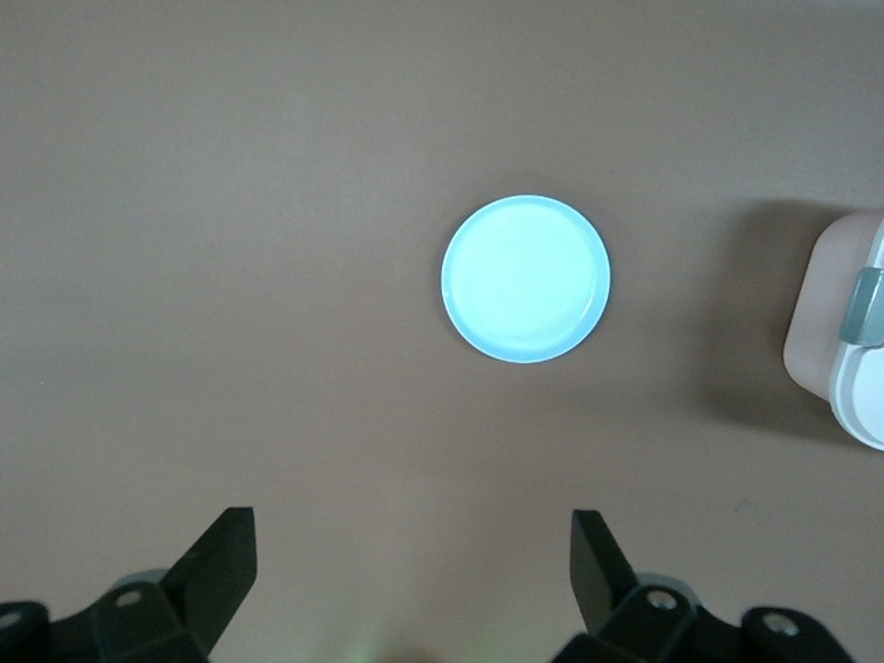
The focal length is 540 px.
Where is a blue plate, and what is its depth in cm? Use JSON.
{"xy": [526, 265], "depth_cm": 60.3}
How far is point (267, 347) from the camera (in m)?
0.647
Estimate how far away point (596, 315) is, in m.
0.596
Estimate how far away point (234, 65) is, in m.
0.593
